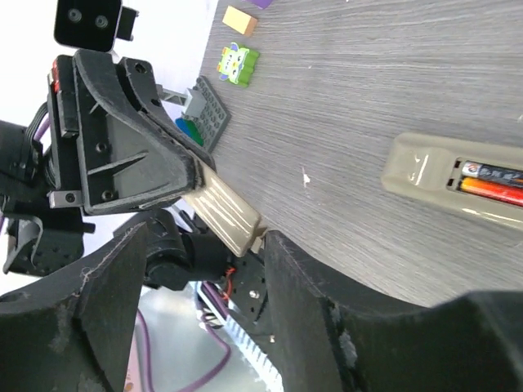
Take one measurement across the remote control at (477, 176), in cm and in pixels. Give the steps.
Real span ~ 4.8 cm
Edges: (466, 214), (487, 143)
Span in pixels = sqrt((487 - 466)**2 + (214 - 143)**2) = 74 px
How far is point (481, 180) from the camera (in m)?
0.23
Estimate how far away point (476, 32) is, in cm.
25.6
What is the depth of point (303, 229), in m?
0.38
